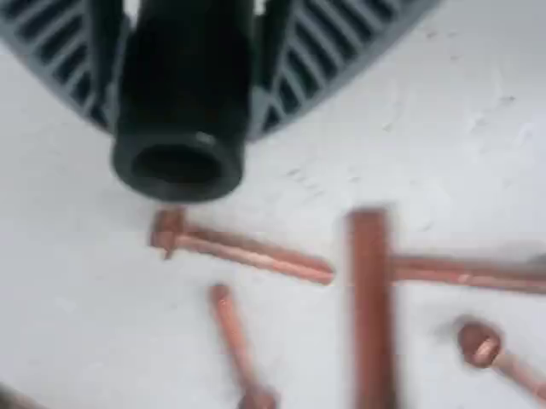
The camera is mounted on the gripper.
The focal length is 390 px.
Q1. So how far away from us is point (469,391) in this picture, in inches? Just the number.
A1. 7.5

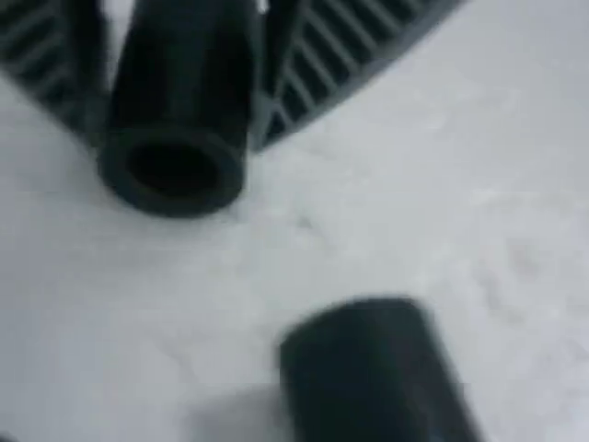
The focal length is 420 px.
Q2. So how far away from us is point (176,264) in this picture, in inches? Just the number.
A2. 5.2

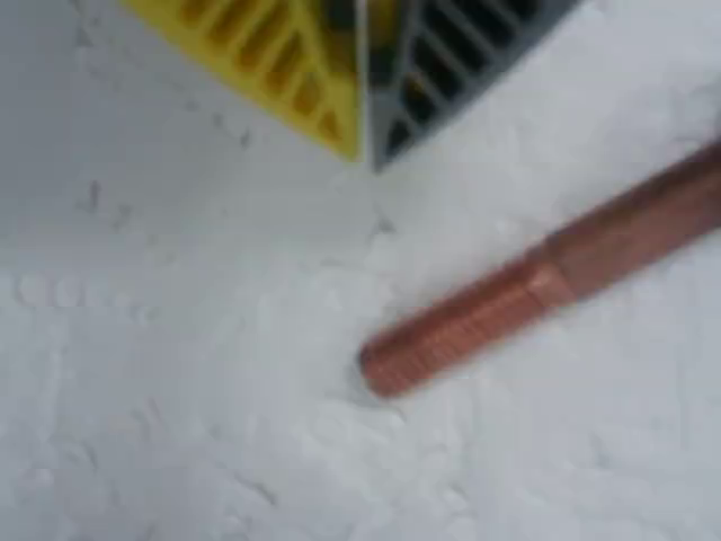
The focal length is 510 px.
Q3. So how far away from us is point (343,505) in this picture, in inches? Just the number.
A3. 5.5

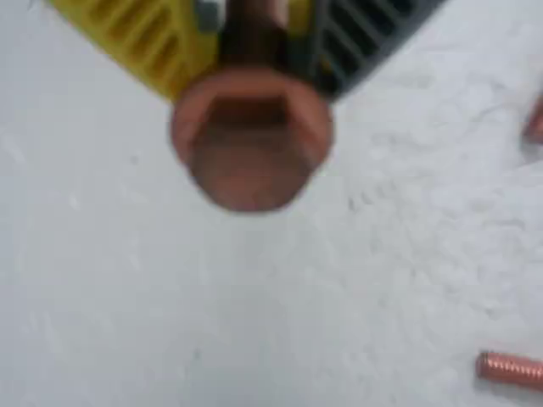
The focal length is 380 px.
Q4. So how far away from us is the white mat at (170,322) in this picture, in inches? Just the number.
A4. 9.8

